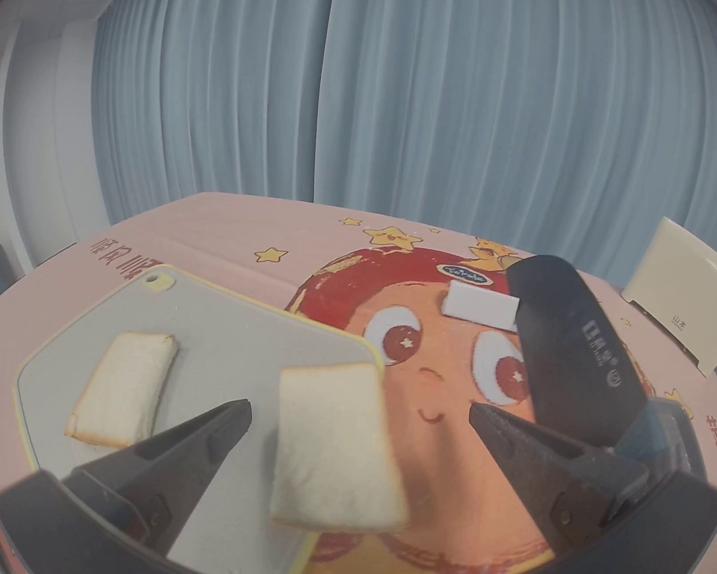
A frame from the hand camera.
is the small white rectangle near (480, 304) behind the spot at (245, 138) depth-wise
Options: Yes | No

No

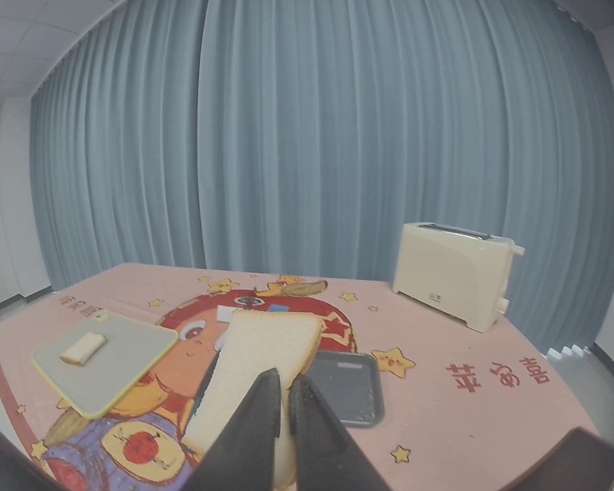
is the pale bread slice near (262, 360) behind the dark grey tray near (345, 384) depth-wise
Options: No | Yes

No

